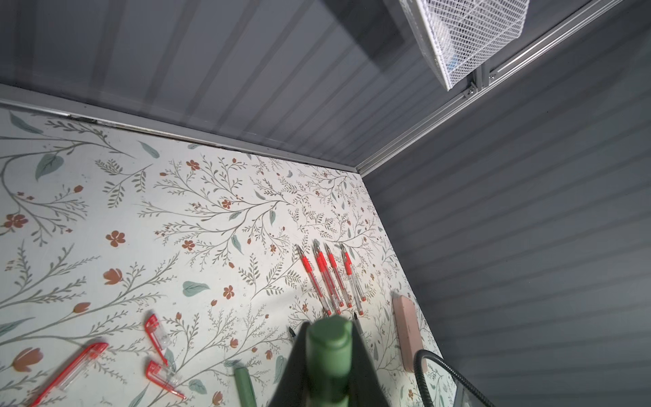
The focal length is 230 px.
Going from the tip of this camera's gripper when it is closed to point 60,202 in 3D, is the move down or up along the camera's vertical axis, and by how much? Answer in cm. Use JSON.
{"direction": "up", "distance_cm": 5.2}

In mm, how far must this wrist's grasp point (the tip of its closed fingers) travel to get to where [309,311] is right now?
341

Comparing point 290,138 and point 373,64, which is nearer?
point 373,64

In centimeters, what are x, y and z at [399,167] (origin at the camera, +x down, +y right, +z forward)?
(-12.4, 27.3, 84.4)

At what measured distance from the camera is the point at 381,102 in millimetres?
583

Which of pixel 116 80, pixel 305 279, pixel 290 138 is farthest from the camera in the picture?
pixel 290 138

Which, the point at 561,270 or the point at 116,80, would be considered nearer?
the point at 116,80

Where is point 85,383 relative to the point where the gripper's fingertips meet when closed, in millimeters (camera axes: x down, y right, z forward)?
(95, -207, 101)

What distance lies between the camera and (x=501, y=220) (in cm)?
66.9

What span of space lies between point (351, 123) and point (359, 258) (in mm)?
342

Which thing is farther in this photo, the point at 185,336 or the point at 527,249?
the point at 527,249

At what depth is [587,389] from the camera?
572 mm

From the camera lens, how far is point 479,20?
0.281 metres

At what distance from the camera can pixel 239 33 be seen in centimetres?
30.7

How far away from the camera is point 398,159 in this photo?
33.29 inches

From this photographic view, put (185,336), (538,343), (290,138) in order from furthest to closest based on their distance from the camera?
(538,343)
(290,138)
(185,336)

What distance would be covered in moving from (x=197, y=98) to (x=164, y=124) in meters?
0.067

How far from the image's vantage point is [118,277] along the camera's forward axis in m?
0.241

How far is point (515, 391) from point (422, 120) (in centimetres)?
80.7

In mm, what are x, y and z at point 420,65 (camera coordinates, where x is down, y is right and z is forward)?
(-291, 215, 513)

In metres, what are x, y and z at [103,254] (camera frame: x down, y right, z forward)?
(0.050, -0.234, 0.240)

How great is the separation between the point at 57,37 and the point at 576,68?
994mm

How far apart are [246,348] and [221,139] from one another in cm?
33.9

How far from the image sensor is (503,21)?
293 mm

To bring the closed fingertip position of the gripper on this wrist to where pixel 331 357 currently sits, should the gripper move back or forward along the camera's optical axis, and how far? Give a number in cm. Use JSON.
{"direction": "back", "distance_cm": 3.6}

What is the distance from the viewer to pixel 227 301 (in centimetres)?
31.3

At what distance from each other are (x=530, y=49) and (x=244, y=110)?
0.759m
